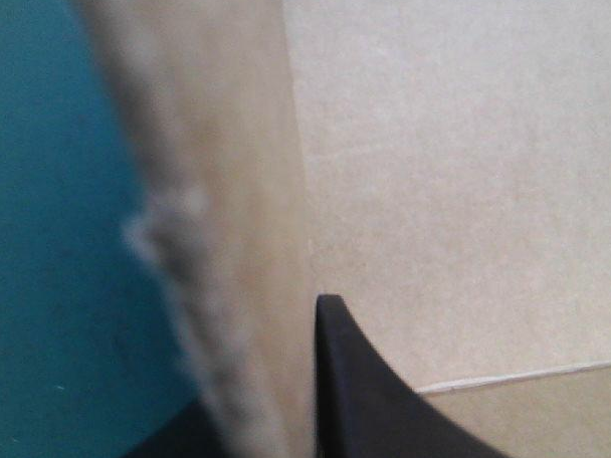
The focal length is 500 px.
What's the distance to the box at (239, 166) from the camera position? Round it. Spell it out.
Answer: sixteen centimetres
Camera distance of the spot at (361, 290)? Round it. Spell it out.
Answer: seventeen centimetres
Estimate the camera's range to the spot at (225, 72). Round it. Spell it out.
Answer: fifteen centimetres
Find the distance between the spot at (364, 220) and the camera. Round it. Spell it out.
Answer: sixteen centimetres
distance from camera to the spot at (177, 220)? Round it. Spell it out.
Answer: sixteen centimetres
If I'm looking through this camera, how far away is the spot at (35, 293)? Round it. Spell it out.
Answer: seventeen centimetres
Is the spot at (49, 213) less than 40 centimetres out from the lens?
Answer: yes
